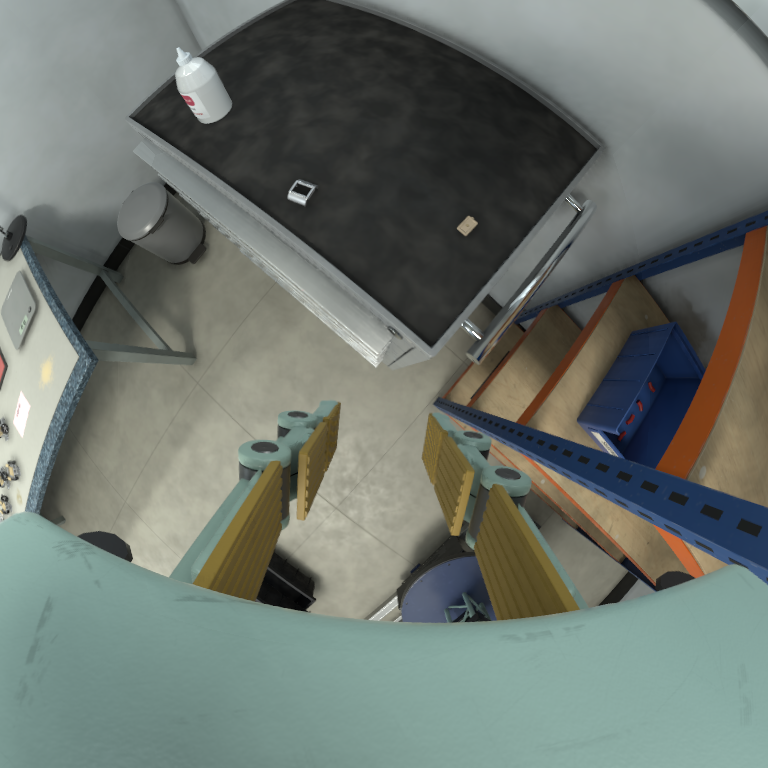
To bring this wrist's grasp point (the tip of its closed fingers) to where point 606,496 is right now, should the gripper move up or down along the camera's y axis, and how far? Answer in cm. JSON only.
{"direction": "down", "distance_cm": 8.6}

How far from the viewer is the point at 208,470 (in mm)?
1321

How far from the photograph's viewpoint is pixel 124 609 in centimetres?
2.0

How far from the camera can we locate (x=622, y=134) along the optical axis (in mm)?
325

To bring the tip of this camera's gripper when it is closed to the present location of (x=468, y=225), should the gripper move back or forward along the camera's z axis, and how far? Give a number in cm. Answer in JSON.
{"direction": "forward", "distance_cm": 16.7}

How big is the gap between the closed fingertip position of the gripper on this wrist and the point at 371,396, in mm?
1136

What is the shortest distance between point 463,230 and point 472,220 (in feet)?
0.06

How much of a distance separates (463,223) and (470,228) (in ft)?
0.03

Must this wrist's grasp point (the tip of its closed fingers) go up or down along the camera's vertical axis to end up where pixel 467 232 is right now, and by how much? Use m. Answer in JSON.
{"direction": "up", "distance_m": 0.214}

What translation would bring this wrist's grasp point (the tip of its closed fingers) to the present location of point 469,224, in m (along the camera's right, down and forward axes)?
(0.103, -0.225, 0.168)

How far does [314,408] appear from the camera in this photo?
4.354ft

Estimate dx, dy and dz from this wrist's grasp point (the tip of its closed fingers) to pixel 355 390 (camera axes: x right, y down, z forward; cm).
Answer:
(-11.1, -0.9, 113.3)

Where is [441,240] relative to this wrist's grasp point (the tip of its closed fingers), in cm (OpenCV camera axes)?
(6.8, -20.3, 17.2)

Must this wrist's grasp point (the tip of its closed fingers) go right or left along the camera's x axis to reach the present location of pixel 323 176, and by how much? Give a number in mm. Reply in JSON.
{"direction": "left", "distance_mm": 74}

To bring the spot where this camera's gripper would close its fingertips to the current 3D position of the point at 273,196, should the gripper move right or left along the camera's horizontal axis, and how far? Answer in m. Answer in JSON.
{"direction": "left", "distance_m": 0.137}

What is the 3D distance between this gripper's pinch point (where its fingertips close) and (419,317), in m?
0.21

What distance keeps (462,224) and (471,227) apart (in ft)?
0.04

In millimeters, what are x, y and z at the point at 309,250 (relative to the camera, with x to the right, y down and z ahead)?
(-84, -151, 356)

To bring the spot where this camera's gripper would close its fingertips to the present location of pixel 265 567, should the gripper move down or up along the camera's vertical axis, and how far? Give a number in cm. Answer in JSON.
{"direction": "down", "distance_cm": 2.5}

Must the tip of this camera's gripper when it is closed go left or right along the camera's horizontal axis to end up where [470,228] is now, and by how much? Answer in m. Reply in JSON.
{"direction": "right", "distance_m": 0.104}
